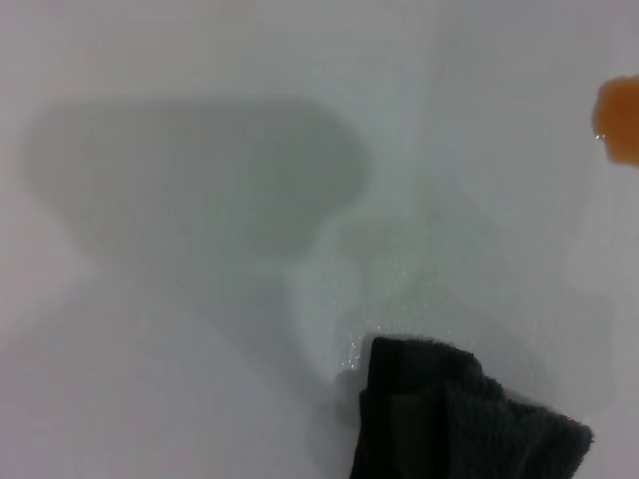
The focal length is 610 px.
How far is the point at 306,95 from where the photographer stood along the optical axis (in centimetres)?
21.6

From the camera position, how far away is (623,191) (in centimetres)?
22.7

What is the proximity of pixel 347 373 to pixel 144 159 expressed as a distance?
0.103m

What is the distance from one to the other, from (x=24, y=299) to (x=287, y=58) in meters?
0.121

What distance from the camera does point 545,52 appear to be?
22.5 centimetres

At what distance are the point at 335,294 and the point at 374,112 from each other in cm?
6.7

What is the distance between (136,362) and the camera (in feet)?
0.677

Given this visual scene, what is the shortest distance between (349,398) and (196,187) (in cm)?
9.2

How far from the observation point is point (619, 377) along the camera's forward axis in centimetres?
22.3

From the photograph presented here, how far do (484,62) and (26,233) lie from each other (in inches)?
6.73

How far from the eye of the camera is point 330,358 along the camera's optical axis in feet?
0.702

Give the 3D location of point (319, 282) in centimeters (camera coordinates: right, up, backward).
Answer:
(0.2, -1.5, -21.5)

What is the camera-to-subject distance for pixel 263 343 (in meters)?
0.211

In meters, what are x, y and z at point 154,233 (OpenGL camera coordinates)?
(-0.054, 0.003, -0.209)

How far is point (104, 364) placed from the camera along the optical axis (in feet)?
0.674

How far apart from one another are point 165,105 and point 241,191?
0.039 m

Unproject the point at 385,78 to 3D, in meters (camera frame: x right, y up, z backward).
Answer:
(0.026, 0.059, -0.219)

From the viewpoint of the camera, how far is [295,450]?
211 mm
